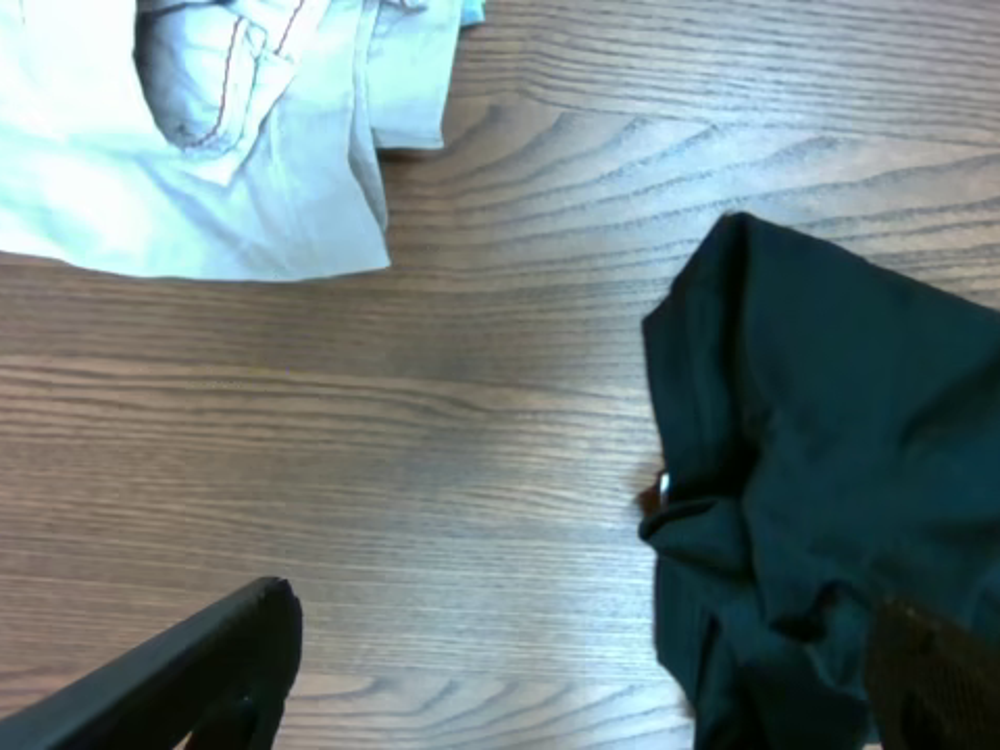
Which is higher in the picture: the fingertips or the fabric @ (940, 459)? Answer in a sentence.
The fabric @ (940, 459) is higher in the picture.
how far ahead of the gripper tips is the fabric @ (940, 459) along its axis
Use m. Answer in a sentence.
Projected onto the approach axis, the distance from the fingertips to the fabric @ (940, 459) comes to 0.204 m.
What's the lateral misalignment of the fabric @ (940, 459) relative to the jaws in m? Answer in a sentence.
The lateral move that lines the hand up with the fabric @ (940, 459) is 0.170 m right.
